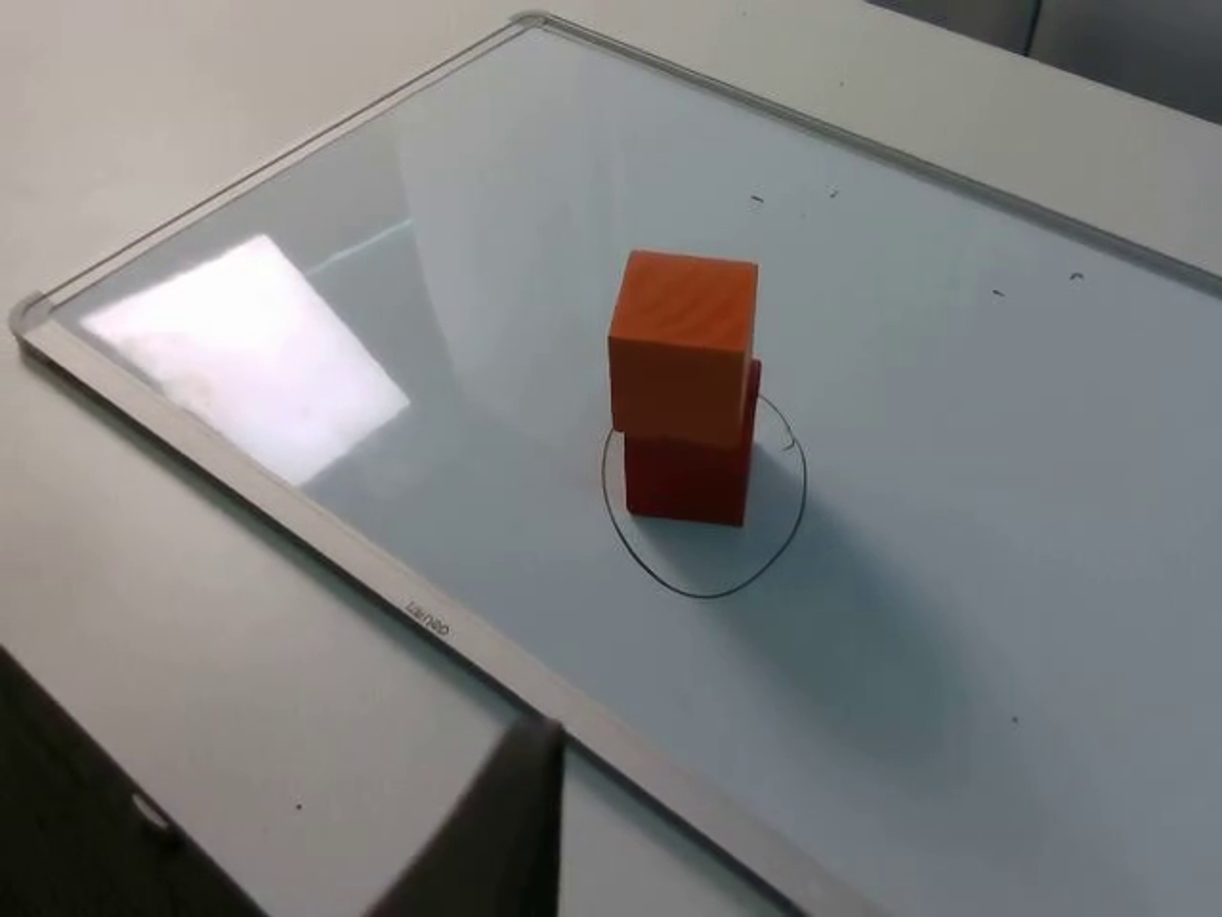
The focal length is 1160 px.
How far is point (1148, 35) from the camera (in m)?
0.750
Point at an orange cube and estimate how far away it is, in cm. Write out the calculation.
Location: (684, 310)
Opposite edges: (670, 439), (689, 256)
Span in pixels = √((689 - 670)² + (439 - 256)²) = 184 px
True span ≈ 6.8 cm
Distance = focal length × true span / span in pixels = 1160 × 6.8 / 184 = 42.9 cm
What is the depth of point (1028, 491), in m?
0.491
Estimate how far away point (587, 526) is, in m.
0.482
